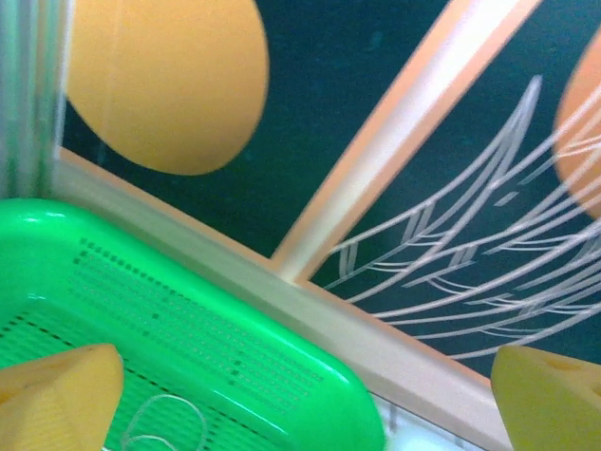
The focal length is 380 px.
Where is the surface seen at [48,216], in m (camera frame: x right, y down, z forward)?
(-0.205, -0.008, 0.302)

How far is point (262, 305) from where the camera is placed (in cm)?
40.1

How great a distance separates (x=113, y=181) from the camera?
34.7 cm

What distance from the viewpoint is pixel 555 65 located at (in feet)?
0.74

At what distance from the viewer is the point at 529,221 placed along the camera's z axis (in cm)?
28.6

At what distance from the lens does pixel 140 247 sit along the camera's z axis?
1.050ft

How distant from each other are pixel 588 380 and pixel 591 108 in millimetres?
230

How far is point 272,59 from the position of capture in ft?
0.84

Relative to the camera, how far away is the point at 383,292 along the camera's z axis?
0.36 metres

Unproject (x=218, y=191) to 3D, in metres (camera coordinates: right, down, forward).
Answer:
(-0.072, -0.030, 0.330)

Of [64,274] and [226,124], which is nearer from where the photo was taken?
[226,124]

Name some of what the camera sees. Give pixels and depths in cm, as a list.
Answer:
- green basket (188, 311): 33.0 cm

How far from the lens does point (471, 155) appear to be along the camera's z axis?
26.6cm

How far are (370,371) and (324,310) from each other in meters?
0.10

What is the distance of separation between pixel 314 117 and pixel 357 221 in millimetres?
96

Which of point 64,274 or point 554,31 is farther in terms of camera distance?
point 64,274

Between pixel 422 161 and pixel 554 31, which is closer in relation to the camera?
pixel 554 31

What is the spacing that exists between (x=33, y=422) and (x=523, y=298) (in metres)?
0.36
